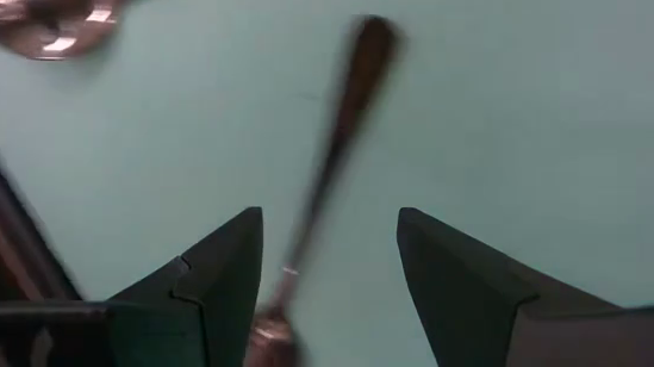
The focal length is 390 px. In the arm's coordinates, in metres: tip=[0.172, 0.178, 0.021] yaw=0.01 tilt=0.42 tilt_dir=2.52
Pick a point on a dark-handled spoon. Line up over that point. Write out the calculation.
Dark-handled spoon: pixel (331, 165)
Spot straight below the gripper: (354, 200)
Error right in the image: about -0.009 m
Error up in the image: about 0.012 m
Image right, in the arm's axes = (cos(yaw), sin(yaw)) = (cos(0.01), sin(0.01)) = (1.000, 0.010)
Image up, in the arm's axes = (-sin(yaw), cos(yaw)) = (-0.010, 1.000)
Move = error right * image right + error up * image up = -0.009 * (1.000, 0.010) + 0.012 * (-0.010, 1.000) = (-0.009, 0.012) m
Goal = tip + move = (0.172, 0.178) + (-0.009, 0.012) = (0.163, 0.190) m
Length of the move = sqrt((-0.009)^2 + 0.012^2) = 0.015 m
Lined up before the move (within 0.02 m)? 0.015 < 0.02, so yes
